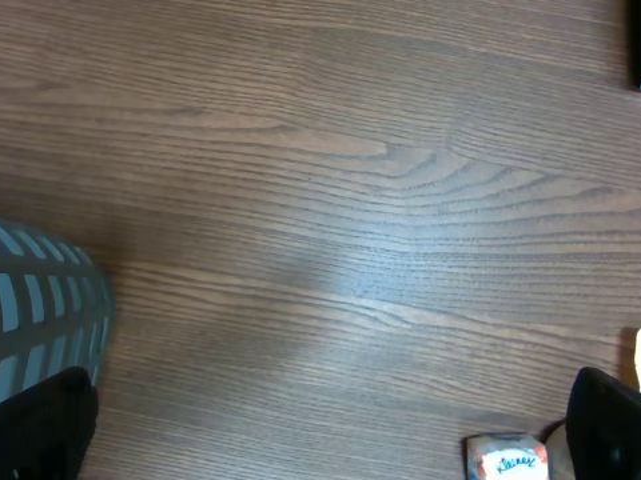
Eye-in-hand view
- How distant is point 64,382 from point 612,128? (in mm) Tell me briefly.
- About 416 millimetres apart.
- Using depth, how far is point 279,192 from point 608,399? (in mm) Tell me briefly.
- My estimate is 277 millimetres.
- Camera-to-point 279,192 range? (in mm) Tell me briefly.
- Somewhere near 336 millimetres.
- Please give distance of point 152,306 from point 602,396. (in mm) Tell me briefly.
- roughly 304 millimetres
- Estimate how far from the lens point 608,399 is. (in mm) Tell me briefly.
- 82 millimetres from the camera.
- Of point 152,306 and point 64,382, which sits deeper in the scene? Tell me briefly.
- The farther one is point 152,306.
